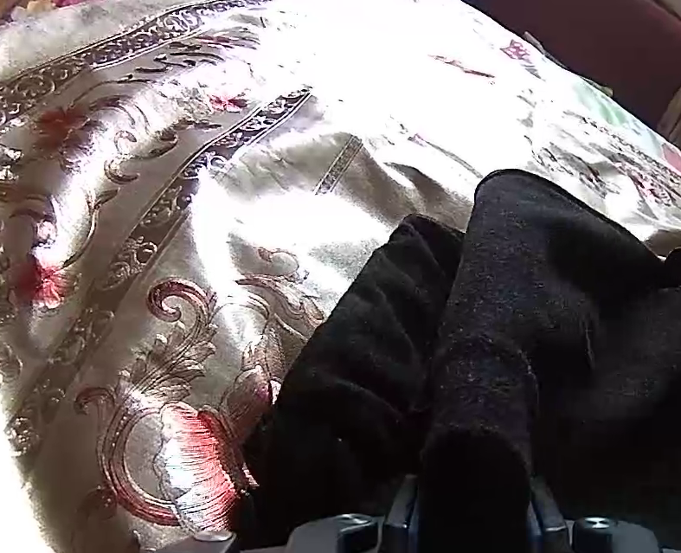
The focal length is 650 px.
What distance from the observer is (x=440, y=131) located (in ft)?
1.526

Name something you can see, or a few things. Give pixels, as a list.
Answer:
- black pants (530, 328)

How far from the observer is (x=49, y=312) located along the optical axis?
19.8 cm

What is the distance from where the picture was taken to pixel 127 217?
0.798 ft

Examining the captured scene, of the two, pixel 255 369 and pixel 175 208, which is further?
pixel 175 208

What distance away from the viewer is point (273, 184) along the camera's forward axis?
0.295m

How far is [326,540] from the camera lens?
0.090 metres

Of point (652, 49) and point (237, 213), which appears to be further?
point (652, 49)

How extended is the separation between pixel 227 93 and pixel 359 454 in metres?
0.251

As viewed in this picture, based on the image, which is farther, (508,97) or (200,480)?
(508,97)

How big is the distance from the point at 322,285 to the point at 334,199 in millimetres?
65

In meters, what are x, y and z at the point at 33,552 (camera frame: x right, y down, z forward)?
(-0.078, 0.064, 0.134)

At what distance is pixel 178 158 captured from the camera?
28.2cm

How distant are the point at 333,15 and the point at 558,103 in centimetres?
35.5

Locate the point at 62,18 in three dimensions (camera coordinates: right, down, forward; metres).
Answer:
(-0.179, -0.161, 0.352)

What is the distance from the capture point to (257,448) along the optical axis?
0.186 m

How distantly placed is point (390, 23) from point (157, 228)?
0.542 m

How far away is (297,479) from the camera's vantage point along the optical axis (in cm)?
16.2
